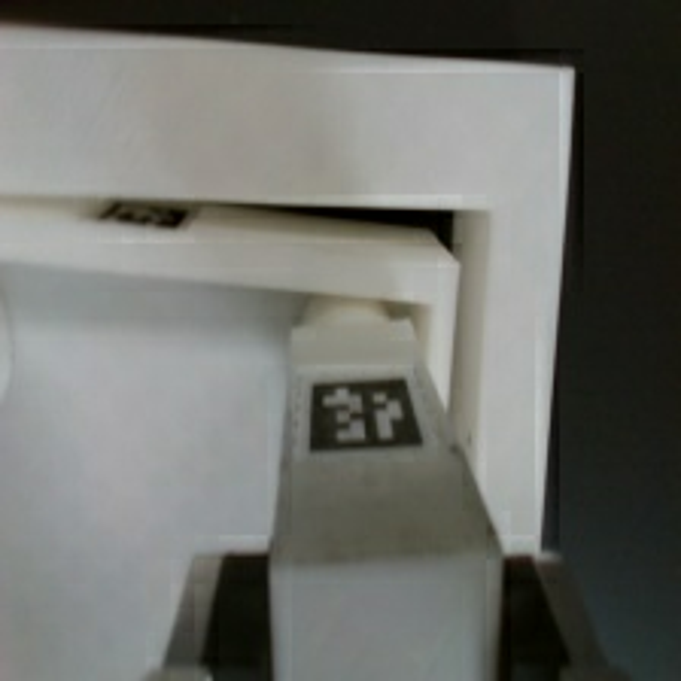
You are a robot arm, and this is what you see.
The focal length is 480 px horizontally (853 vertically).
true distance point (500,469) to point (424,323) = 3.2 cm
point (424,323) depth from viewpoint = 12.8 cm
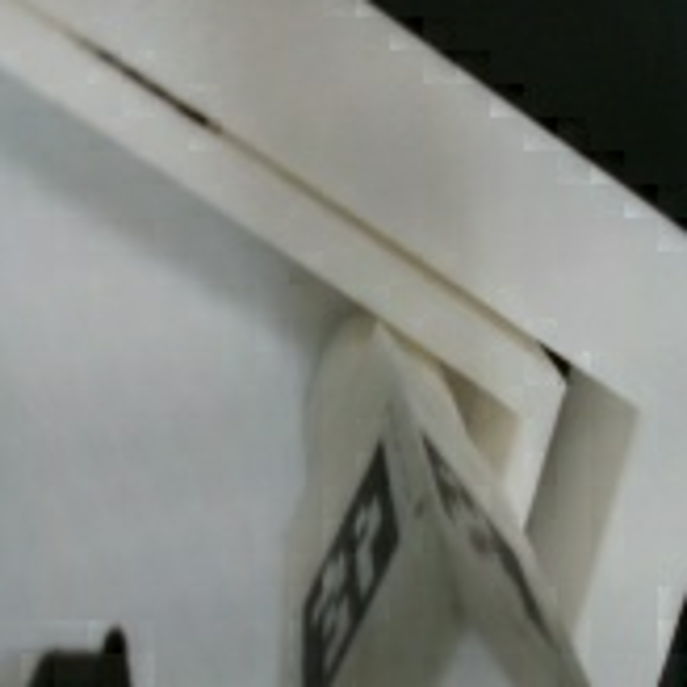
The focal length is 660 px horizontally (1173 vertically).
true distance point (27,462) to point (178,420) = 3.3 cm
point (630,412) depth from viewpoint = 13.2 cm
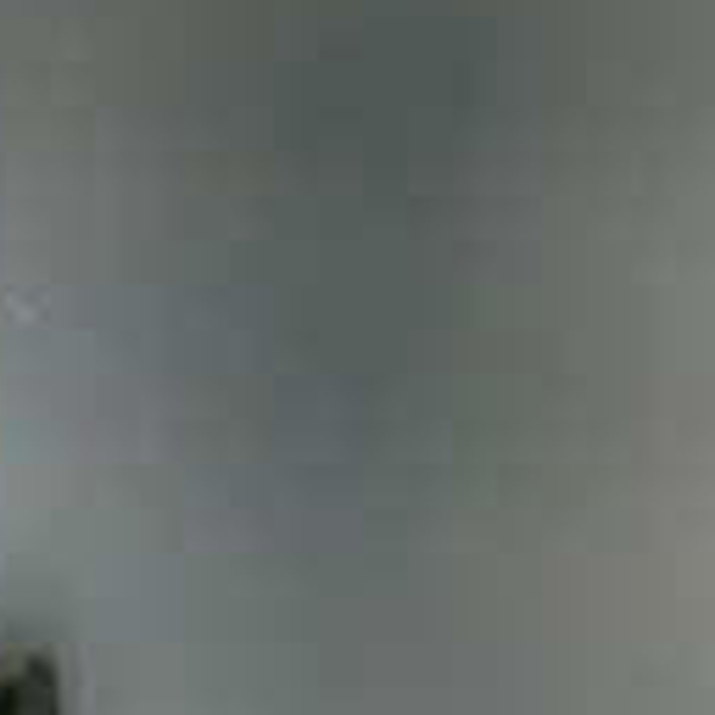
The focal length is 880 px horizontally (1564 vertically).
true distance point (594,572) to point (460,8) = 6.1 cm
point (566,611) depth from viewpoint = 15.9 cm
